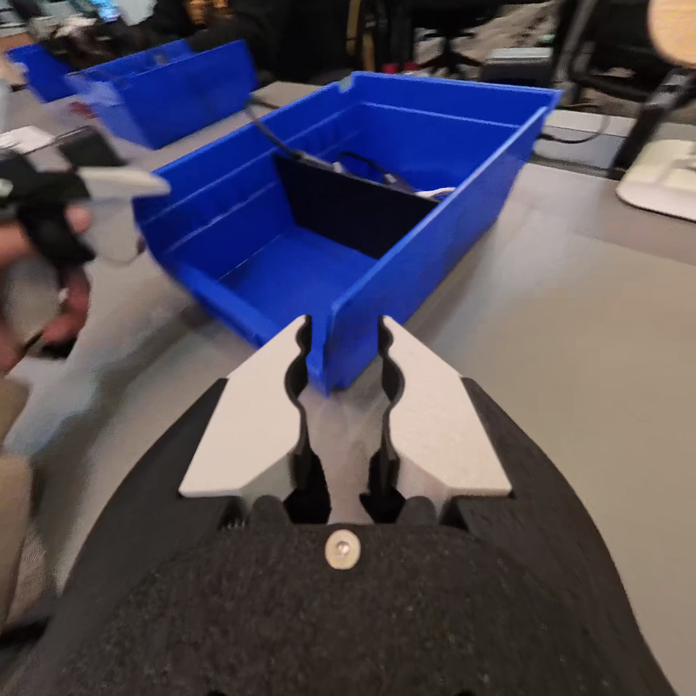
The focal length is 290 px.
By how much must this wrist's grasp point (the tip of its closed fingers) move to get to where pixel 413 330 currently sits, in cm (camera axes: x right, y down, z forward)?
(5.5, 0.1, 9.0)

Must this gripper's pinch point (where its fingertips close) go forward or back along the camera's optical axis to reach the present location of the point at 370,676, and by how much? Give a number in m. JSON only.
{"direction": "back", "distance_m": 0.115}

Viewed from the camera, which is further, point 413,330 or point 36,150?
point 36,150

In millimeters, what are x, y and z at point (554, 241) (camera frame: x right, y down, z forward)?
(201, -103, 284)

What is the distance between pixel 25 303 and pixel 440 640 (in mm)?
280

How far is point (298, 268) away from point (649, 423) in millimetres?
294

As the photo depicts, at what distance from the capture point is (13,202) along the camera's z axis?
157 millimetres

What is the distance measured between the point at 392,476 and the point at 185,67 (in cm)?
77.6

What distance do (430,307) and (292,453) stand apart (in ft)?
0.692

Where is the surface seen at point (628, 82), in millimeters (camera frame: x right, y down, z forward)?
(1034, -977, 1076)

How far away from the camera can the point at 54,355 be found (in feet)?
0.700

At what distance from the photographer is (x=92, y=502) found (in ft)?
0.620

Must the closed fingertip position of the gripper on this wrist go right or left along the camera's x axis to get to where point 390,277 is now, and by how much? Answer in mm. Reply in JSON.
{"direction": "right", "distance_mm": 24}

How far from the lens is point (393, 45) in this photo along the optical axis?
87.86 inches

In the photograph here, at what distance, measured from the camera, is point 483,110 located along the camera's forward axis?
0.271 meters

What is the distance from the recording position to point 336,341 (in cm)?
14.4

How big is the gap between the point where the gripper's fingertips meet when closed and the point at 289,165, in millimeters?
210

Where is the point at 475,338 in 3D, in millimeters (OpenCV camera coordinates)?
(100, -8, 230)

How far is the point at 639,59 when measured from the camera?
1.001 metres

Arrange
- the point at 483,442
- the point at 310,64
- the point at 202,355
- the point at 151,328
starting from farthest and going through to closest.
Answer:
the point at 310,64
the point at 151,328
the point at 202,355
the point at 483,442

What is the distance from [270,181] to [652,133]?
40.4 cm

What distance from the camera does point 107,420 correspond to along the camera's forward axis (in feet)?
0.731

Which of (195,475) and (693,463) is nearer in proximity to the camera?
(195,475)

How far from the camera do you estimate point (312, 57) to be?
90.5 cm

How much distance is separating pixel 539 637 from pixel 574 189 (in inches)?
16.85

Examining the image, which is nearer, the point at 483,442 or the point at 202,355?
the point at 483,442

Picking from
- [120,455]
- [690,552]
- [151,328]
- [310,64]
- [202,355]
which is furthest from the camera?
[310,64]
